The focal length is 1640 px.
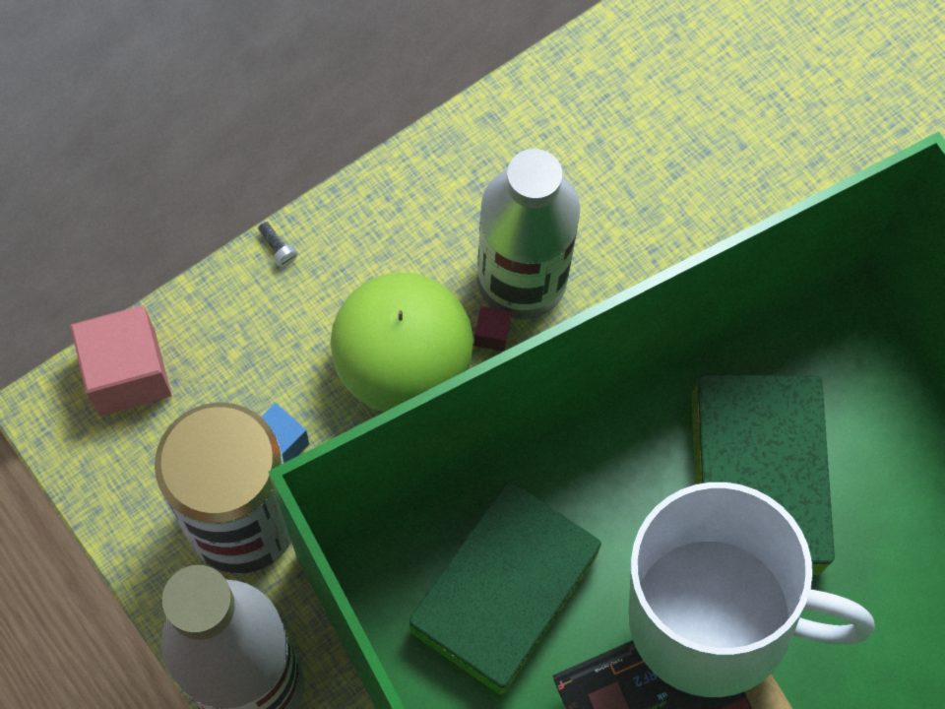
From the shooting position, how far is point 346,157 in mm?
1723

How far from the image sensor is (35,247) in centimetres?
146.6

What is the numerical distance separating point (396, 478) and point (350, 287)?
163 mm

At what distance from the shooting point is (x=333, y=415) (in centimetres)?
99.7

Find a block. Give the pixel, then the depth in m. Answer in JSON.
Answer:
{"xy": [492, 328], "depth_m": 0.999}

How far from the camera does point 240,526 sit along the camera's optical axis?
2.842 feet

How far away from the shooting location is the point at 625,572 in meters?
0.963

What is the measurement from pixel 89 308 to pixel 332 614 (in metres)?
0.816

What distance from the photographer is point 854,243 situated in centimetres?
97.5

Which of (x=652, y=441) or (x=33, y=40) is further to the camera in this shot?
(x=33, y=40)

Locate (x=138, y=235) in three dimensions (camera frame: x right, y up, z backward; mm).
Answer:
(-319, 113, -1570)

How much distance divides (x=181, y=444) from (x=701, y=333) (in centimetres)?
31.5

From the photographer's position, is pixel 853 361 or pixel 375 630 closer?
pixel 375 630

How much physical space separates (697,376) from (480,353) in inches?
5.26

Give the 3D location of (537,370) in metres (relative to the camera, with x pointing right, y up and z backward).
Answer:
(0.035, -0.009, -0.873)

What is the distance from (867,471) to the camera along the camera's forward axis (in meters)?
0.988

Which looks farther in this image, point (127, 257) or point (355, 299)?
point (127, 257)

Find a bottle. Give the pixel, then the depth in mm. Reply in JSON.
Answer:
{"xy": [527, 235], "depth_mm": 922}

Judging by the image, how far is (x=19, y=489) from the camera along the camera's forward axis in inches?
70.90
